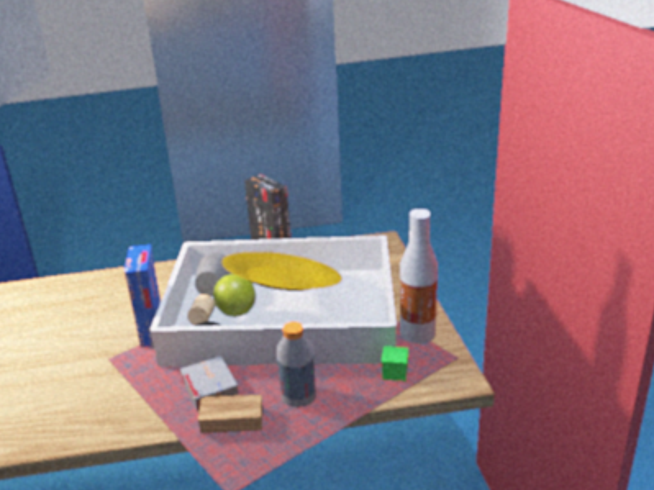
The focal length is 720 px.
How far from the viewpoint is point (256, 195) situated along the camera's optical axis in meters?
1.428

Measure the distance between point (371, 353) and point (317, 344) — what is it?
89mm

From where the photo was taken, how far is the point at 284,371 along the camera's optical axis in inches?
42.45

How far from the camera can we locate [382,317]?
4.279 feet

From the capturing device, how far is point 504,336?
5.501ft

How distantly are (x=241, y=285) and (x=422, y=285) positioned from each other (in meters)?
0.311

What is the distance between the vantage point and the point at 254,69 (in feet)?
9.481

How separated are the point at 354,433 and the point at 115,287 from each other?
3.161 ft

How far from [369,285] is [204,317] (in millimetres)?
328

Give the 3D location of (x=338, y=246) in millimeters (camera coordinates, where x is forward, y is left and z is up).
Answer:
(1424, -21, -4)

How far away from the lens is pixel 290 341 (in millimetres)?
1062

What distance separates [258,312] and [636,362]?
0.631 m

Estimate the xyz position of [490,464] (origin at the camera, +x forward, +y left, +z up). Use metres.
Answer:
(1.883, -0.416, -0.562)

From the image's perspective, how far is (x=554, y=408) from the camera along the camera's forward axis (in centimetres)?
146.3

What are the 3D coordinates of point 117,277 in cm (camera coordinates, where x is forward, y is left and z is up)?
(147.5, 43.8, -6.9)

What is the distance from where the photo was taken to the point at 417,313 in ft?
3.958

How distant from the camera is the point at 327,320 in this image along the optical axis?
130.2 cm

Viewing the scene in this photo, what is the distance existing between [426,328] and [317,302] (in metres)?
0.229
